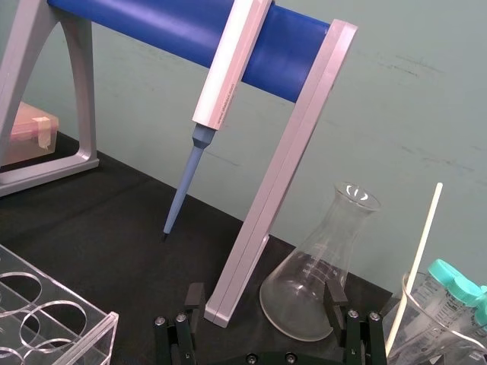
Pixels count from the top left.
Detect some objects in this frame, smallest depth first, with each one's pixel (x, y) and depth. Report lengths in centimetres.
1. white and blue pipette: [243, 27]; 22.0 cm
2. glass beaker: [420, 338]; 24.5 cm
3. glass beaker: [291, 296]; 27.7 cm
4. pink plastic box: [33, 134]; 39.5 cm

